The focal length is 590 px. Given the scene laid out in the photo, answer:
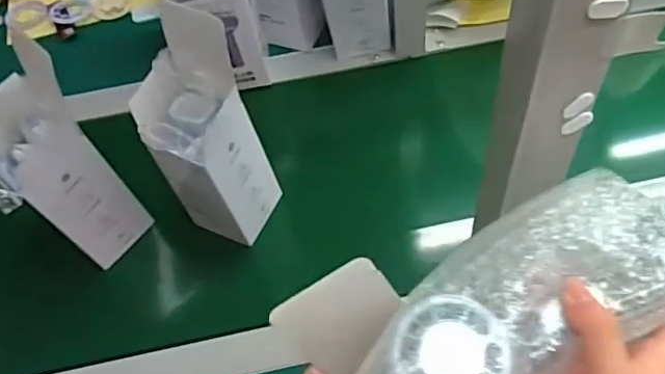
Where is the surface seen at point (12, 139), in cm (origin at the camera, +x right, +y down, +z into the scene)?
(-28.1, -4.3, 54.2)

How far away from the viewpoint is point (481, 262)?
294 mm

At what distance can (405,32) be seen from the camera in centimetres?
70.9

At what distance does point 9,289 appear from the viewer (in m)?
0.941

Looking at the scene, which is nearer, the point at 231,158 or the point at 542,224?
the point at 542,224

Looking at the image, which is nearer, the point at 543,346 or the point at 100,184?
the point at 543,346

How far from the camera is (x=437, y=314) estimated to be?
29.1 centimetres

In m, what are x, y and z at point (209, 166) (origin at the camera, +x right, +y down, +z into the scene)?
(-0.102, -0.018, 0.506)

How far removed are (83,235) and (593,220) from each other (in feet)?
1.534

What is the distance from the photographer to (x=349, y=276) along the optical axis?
0.335 meters

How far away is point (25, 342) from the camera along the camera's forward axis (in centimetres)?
95.5

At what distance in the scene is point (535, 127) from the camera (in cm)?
29.8

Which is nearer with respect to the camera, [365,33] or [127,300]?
[365,33]

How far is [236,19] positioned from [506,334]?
47.8 cm

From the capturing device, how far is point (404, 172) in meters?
1.007

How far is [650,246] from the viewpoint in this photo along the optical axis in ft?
0.956

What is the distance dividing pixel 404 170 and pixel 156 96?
56.1cm

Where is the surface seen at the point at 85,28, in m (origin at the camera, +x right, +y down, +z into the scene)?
(-0.332, -0.216, 0.817)

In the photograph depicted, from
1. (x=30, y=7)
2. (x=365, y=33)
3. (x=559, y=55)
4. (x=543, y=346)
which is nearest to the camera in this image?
(x=559, y=55)

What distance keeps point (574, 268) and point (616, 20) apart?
4.77 inches

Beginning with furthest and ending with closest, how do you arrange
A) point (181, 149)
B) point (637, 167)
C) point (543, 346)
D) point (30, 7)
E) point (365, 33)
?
point (637, 167)
point (30, 7)
point (365, 33)
point (181, 149)
point (543, 346)

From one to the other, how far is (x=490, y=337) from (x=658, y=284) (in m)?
0.095

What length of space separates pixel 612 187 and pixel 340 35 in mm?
461
